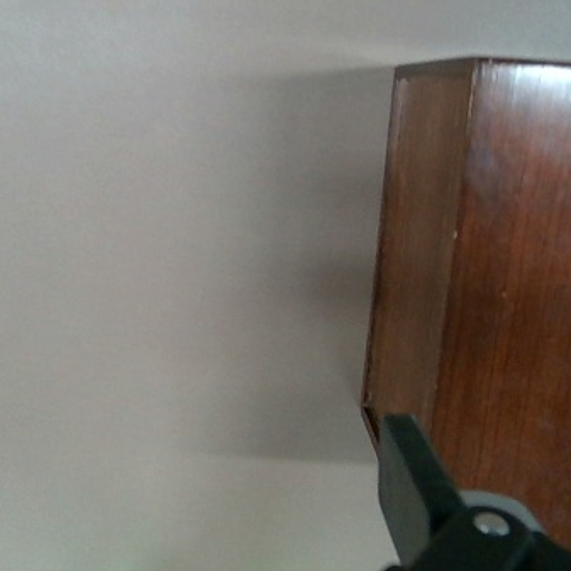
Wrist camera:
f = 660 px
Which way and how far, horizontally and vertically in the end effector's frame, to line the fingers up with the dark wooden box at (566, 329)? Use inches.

Right: 9 inches / down: 2 inches.

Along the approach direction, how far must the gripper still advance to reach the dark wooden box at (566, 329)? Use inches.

Approximately 10 inches.

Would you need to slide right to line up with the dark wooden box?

Yes

